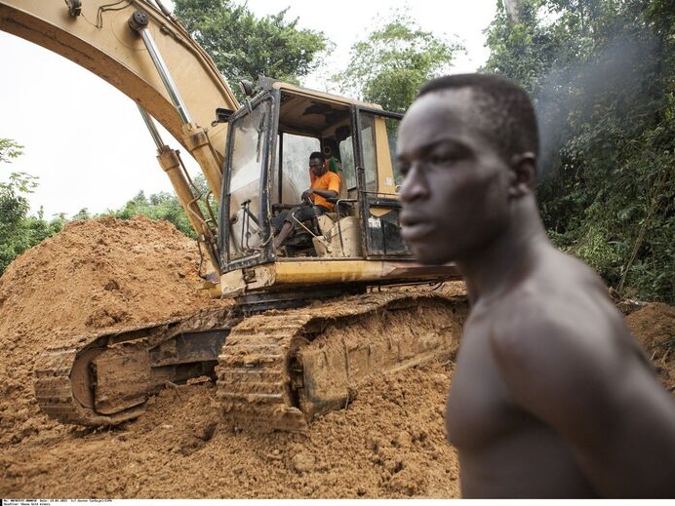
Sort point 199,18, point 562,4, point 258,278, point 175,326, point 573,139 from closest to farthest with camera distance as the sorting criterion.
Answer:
point 258,278, point 175,326, point 573,139, point 562,4, point 199,18

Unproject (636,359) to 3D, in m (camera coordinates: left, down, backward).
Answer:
(-0.42, 0.15, -0.72)

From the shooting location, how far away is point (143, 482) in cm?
332

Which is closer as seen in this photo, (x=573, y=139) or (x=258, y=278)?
(x=258, y=278)

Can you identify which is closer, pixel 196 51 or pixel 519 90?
pixel 519 90

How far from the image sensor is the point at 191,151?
5053mm

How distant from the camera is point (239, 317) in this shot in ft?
16.0

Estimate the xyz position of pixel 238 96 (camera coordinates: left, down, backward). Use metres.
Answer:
(3.17, -5.04, -16.41)

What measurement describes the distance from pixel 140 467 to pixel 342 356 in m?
1.60

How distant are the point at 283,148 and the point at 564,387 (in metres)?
5.05

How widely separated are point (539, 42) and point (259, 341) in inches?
424

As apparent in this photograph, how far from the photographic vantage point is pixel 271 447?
347cm

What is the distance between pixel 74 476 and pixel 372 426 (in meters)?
2.07

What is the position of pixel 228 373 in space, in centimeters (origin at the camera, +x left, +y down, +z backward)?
(74, 83, -350)

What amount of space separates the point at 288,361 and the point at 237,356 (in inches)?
13.7

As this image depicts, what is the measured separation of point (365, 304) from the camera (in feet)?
13.8

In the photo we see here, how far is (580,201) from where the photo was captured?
976cm

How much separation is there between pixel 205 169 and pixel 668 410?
4746 millimetres

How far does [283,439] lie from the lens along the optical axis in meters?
3.49

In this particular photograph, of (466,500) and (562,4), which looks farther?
(562,4)

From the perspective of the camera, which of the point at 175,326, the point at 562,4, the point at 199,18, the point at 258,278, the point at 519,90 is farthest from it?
the point at 199,18

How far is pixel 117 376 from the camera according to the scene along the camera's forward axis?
473 cm

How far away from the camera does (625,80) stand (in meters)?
8.05
